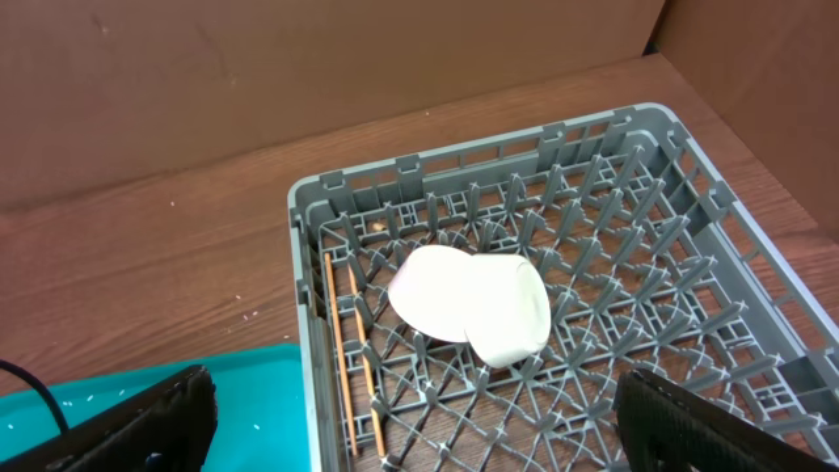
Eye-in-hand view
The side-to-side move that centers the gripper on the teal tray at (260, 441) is 171 mm left.
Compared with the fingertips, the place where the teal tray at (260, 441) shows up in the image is lower.
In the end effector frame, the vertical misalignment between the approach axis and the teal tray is 326 mm down.
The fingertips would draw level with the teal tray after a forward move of 253 mm.
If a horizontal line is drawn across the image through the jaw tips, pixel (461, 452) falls below it.
